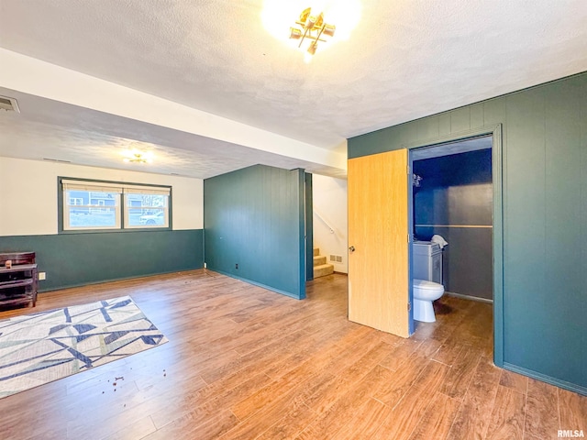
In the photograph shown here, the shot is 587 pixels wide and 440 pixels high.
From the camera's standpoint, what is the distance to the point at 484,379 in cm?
201

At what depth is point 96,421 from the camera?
162 centimetres

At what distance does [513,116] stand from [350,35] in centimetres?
170

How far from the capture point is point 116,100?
1.96m

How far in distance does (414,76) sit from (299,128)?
1362 mm

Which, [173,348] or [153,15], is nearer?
[153,15]

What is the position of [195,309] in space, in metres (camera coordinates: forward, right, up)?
(3.62, -1.41, -1.30)

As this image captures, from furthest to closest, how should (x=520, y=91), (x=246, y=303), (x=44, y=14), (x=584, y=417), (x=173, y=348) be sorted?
(x=246, y=303), (x=173, y=348), (x=520, y=91), (x=584, y=417), (x=44, y=14)

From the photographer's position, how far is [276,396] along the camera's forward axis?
183 cm

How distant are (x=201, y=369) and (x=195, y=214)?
4888 millimetres

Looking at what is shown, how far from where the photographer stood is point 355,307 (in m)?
3.10

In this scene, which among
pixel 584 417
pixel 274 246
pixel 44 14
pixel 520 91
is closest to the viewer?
pixel 44 14

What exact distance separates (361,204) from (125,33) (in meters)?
2.55

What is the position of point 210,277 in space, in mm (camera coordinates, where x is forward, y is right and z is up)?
(5586, -1856, -1282)

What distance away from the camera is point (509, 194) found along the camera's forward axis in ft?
7.09

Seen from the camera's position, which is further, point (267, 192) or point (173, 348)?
point (267, 192)

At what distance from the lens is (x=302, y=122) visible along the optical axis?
2744 mm

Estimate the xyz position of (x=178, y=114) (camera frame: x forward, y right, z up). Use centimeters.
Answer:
(230, -106, 98)

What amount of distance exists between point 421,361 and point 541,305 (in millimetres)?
1060

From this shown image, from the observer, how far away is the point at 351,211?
313 centimetres

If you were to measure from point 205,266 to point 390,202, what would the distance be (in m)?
5.27

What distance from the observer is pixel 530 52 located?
161cm

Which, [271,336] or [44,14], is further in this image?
[271,336]
